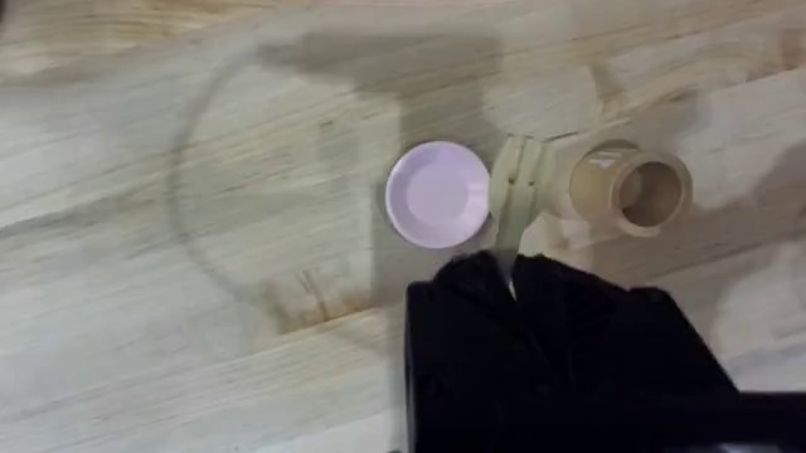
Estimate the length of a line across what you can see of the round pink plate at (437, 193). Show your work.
Actual span ≈ 7.9 cm
Opposite edges: (437, 141), (437, 248)
Apparent span = 248 - 141 = 107 px
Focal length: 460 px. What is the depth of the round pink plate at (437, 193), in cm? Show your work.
Distance = focal length × actual span / apparent span = 460 × 7.9 / 107 = 34.0 cm
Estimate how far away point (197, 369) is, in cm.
35.9
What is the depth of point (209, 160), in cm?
32.7
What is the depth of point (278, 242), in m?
0.344
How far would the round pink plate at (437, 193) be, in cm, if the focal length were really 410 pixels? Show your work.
Distance = focal length × actual span / apparent span = 410 × 7.9 / 107 = 30.3 cm
